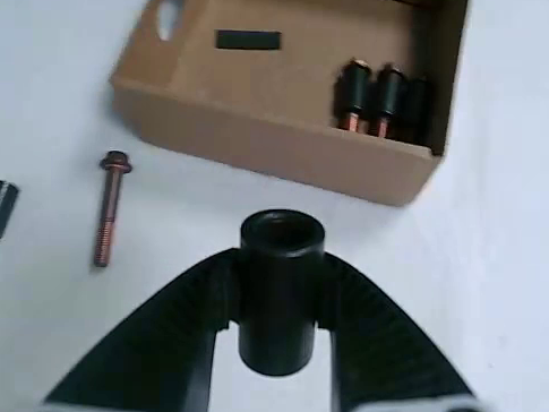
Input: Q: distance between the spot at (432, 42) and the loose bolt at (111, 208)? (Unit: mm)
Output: roughly 265 millimeters
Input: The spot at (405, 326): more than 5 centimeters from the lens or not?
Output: yes
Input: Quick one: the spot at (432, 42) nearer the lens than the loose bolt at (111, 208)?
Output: no
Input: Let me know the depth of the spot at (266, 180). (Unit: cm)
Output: I'd say 34.1 centimeters.
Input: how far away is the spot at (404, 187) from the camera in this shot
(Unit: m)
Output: Close to 0.310 meters.
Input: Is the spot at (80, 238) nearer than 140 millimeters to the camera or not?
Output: no
